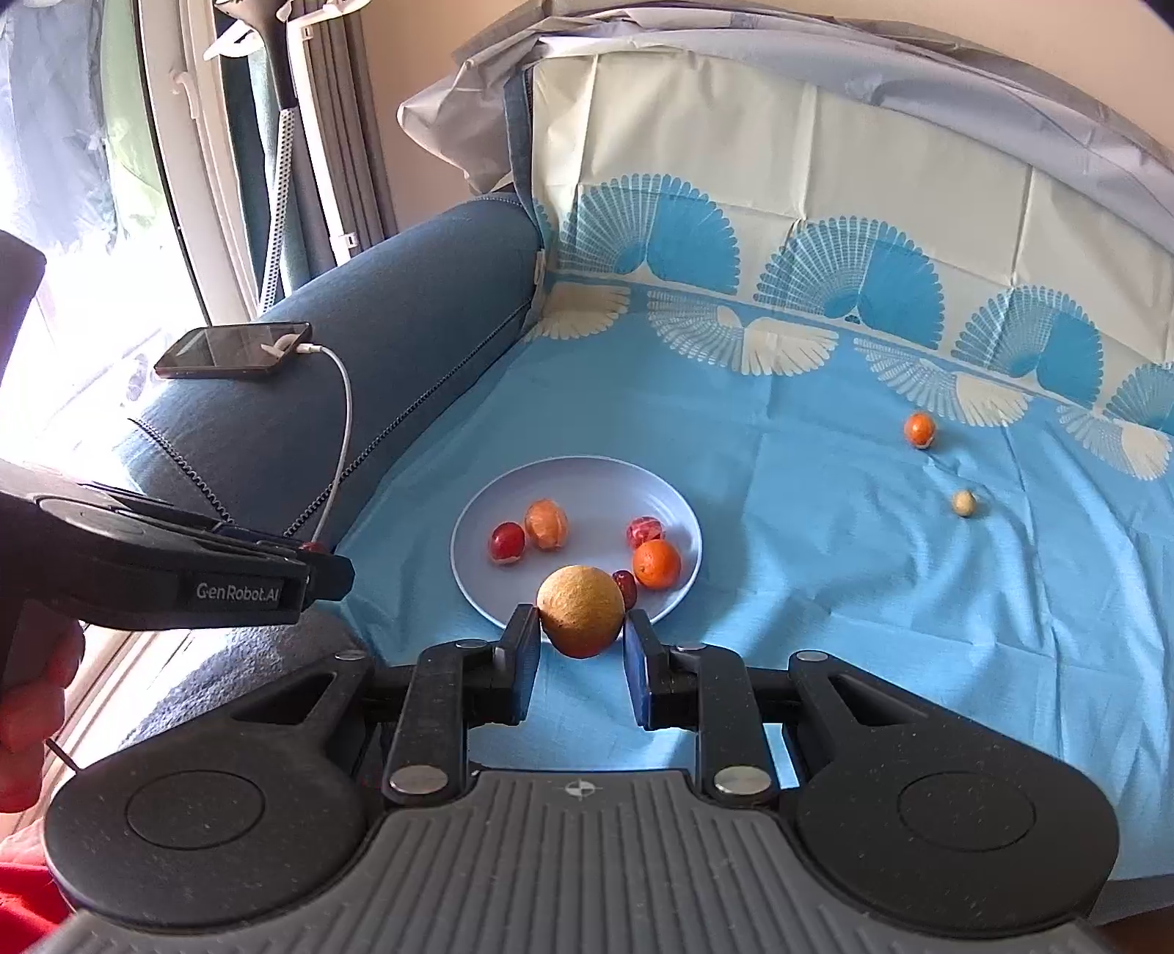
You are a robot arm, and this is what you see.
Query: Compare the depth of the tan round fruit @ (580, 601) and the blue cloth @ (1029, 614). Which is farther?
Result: blue cloth
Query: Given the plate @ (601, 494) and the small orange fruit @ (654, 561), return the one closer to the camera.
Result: small orange fruit
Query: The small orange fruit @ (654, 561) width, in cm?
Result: 3.6
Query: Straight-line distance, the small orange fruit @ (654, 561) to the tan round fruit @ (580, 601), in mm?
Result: 279
